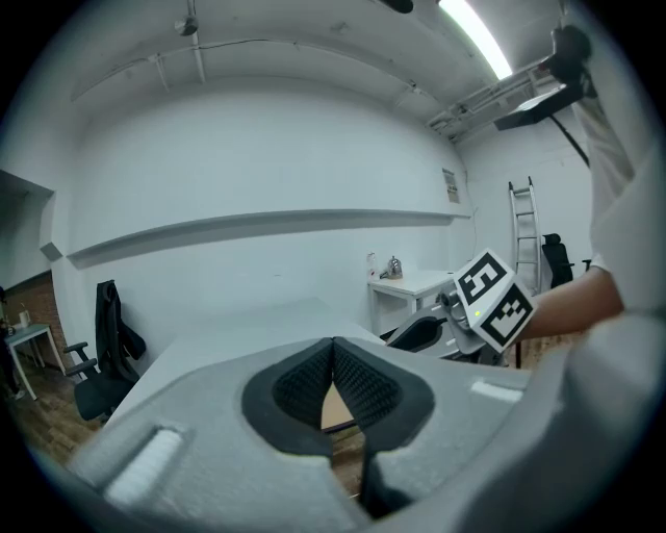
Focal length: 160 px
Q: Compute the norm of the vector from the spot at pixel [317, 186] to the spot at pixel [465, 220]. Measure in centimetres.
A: 286.4 cm.
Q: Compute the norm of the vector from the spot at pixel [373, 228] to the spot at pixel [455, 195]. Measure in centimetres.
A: 184.5 cm.
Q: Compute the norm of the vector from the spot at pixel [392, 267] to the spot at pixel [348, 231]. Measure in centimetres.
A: 59.7 cm.
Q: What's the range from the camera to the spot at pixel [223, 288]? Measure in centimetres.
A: 112.5 cm.
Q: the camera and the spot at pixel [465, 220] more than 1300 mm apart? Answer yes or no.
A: Yes.
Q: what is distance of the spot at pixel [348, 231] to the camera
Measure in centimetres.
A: 150.7 cm.
